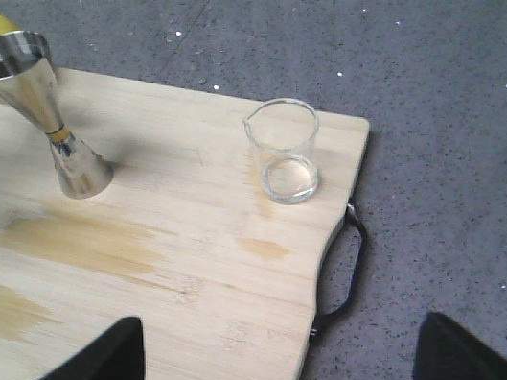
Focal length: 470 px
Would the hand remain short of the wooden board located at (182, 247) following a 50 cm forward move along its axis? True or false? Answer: False
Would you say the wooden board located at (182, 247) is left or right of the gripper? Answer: Left
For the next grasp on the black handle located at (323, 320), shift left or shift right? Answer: Right
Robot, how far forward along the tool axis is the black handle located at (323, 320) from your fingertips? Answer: 155 mm
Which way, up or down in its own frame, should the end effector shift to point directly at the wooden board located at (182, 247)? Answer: Down
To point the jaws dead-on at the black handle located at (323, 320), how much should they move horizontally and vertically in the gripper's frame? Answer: Right 24 mm, down 92 mm
